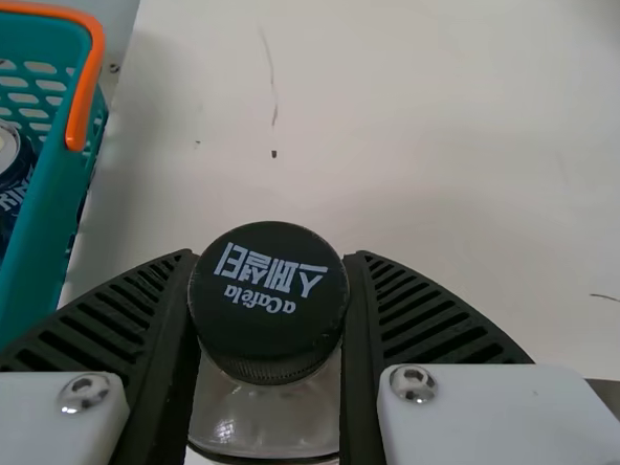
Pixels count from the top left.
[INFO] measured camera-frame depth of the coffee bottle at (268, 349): 9 centimetres
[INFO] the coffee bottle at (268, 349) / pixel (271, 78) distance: 29 centimetres
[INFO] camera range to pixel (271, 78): 33 centimetres
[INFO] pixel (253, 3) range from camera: 36 centimetres
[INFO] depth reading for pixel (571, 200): 31 centimetres
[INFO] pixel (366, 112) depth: 33 centimetres
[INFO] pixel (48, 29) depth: 29 centimetres
